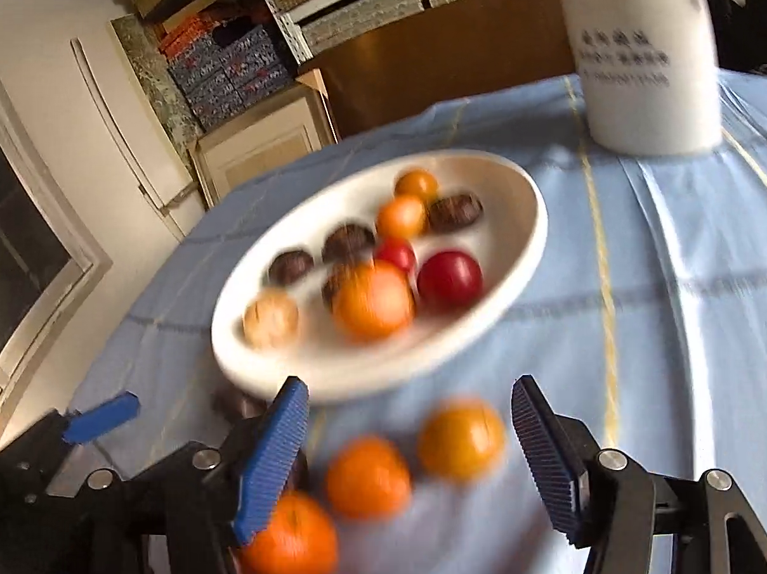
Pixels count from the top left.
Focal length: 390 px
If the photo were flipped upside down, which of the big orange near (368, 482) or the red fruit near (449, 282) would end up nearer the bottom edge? the red fruit
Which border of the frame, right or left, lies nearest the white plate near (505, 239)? right
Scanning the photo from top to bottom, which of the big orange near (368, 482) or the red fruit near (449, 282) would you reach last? the big orange
